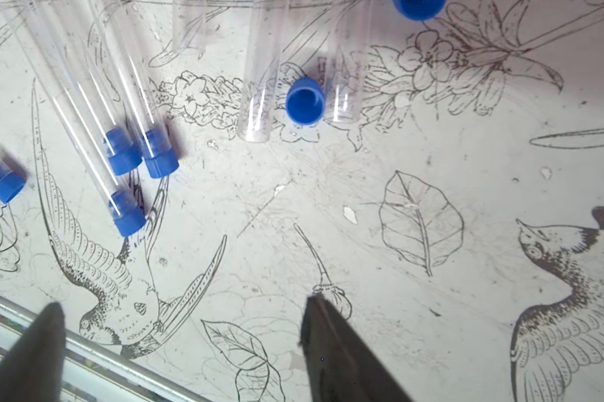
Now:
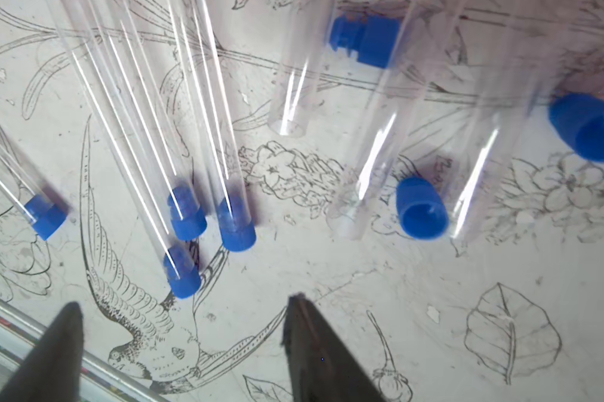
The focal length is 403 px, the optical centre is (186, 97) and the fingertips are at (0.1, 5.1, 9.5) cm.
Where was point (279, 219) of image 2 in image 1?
[203, 146]
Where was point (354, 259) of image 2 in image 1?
[273, 173]
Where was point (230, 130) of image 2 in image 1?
[149, 68]
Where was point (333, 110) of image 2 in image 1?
[228, 31]
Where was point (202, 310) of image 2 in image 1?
[154, 256]
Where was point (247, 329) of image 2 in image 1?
[196, 267]
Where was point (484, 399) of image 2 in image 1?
[414, 297]
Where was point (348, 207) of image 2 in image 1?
[256, 120]
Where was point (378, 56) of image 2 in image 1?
out of view
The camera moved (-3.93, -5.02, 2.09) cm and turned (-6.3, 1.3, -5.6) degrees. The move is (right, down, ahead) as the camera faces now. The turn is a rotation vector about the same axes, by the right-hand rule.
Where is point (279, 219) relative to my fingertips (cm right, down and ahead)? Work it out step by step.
Same point in image 1: (203, 146)
Lens distortion: small
With the camera's turn undone = (203, 146) rotated by (6.3, -1.3, 5.6) degrees = (191, 102)
Parallax in y = 102 - 219 = -117 px
Pixels from centre = 102 - 97 = 5 px
Depth = (focal length * move down - pixels from centre * move ahead) / parallax = (403 * (-5.02) - 5 * 2.09) / (-117) = (-2023.06 - 10.45) / (-117) = -2033.51 / (-117) = 17.4 cm
Right of the camera ≈ 4.0 cm
Down from the camera ≈ 4.9 cm
Offset = (right, down, depth) - fingertips = (4.0, 4.9, 17.4) - (0.1, 5.1, 9.5) = (3.9, -0.2, 7.9) cm
Would the fingertips close on that exact spot? no
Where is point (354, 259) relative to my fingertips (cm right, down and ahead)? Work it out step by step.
Same point in image 1: (273, 173)
Lens distortion: small
With the camera's turn undone = (273, 173) rotated by (6.3, -1.3, 5.6) degrees = (257, 135)
Parallax in y = 135 - 259 = -124 px
Pixels from centre = 135 - 97 = 38 px
Depth = (focal length * move down - pixels from centre * move ahead) / parallax = (403 * (-5.02) - 38 * 2.09) / (-124) = (-2023.06 - 79.42) / (-124) = -2102.48 / (-124) = 17.0 cm
Right of the camera ≈ 7.1 cm
Down from the camera ≈ 6.4 cm
Offset = (right, down, depth) - fingertips = (7.1, 6.4, 17.0) - (0.1, 5.1, 9.5) = (7.0, 1.3, 7.5) cm
Would the fingertips close on that exact spot? no
